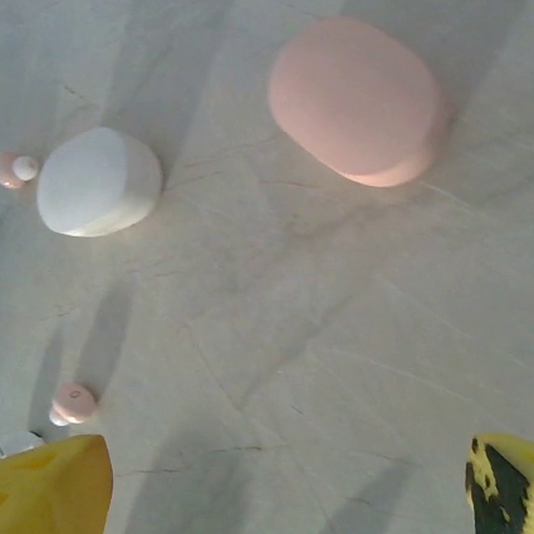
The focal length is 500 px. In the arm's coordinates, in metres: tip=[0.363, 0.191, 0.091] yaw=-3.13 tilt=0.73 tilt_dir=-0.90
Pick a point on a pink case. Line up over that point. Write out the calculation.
Pink case: pixel (359, 101)
Going straight down, the gripper lands at: (404, 400)
Error right in the picture ≈ -0.002 m
Error up in the picture ≈ 0.091 m
Picture right, in the arm's axes = (cos(yaw), sin(yaw)) = (cos(-3.13), sin(-3.13)) = (-1.000, -0.012)
Picture up, in the arm's axes = (-sin(yaw), cos(yaw)) = (0.012, -1.000)
Move = error right * picture right + error up * picture up = -0.002 * (-1.000, -0.012) + 0.091 * (0.012, -1.000) = (0.003, -0.091) m
Goal = tip + move = (0.363, 0.191) + (0.003, -0.091) = (0.366, 0.100) m
Length of the move = sqrt(0.003^2 + (-0.091)^2) = 0.091 m
Already lined up (within 0.02 m)? 0.091 >= 0.02, so no
